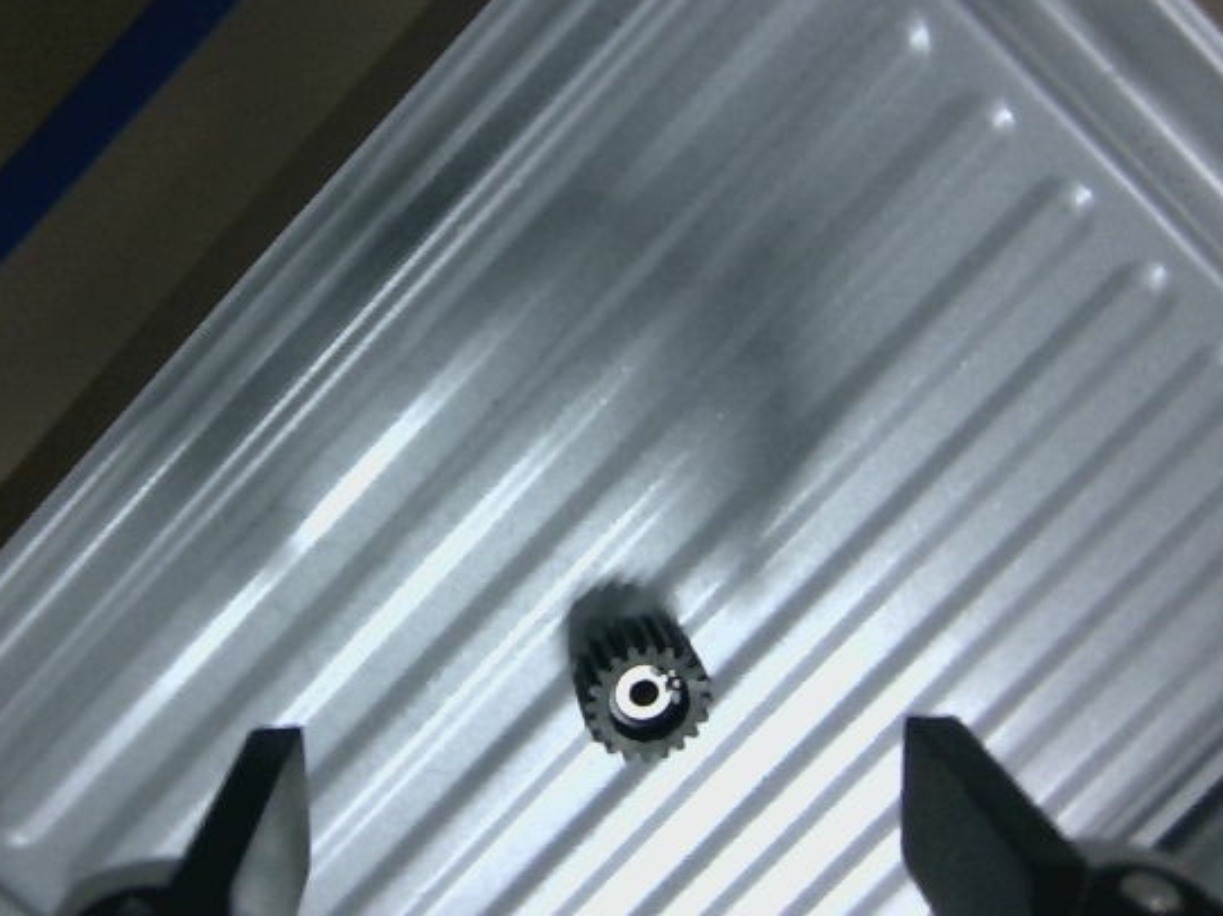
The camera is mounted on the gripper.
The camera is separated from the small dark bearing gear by 7 inches.
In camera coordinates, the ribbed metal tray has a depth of 7 inches.
